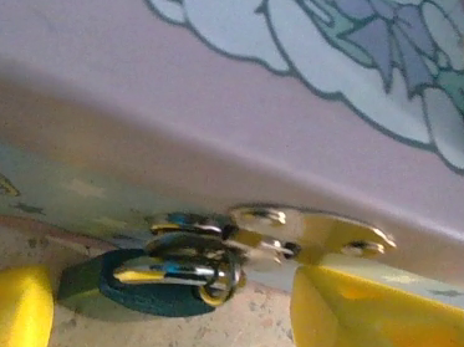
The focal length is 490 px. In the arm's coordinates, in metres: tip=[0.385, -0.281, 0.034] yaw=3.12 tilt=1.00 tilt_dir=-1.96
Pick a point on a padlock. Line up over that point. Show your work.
Padlock: at (141, 287)
Spot straight below the gripper: (170, 291)
Gap right in the picture ≈ -0.008 m
Gap up in the picture ≈ 0.000 m
Picture right, in the arm's axes = (cos(yaw), sin(yaw)) = (cos(3.12), sin(3.12)) = (-1.000, 0.022)
Picture up, in the arm's axes = (-sin(yaw), cos(yaw)) = (-0.022, -1.000)
Move = gap right · picture right + gap up · picture up = -0.008 · (-1.000, 0.022) + 0.000 · (-0.022, -1.000) = (0.008, 0.000) m
Target = tip + move = (0.385, -0.281) + (0.008, 0.000) = (0.393, -0.281) m
Length of the move = √(0.008² + 0.000²) = 0.008 m
Lined up already (within 0.02 m)? 0.008 < 0.02, so yes
